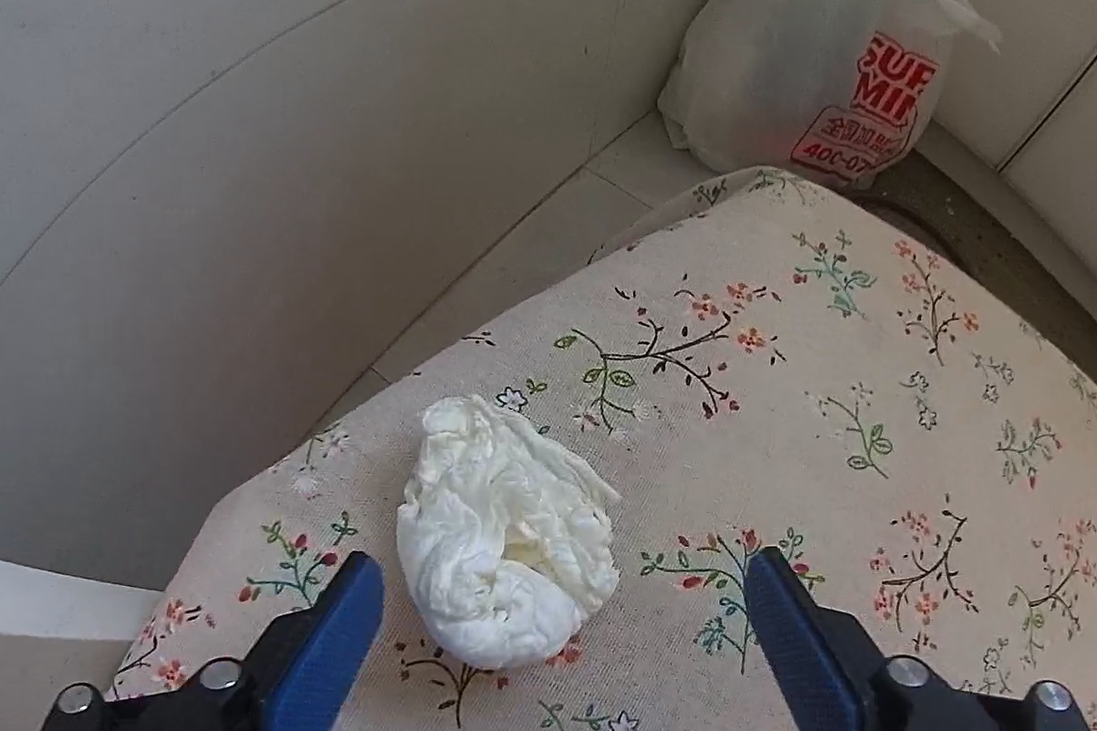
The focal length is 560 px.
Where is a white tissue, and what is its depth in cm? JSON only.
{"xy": [506, 558], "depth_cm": 13.9}
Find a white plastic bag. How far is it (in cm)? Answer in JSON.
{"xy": [815, 60], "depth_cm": 41.0}
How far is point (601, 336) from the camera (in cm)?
18.9
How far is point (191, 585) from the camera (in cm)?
14.0
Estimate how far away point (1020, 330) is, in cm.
20.9
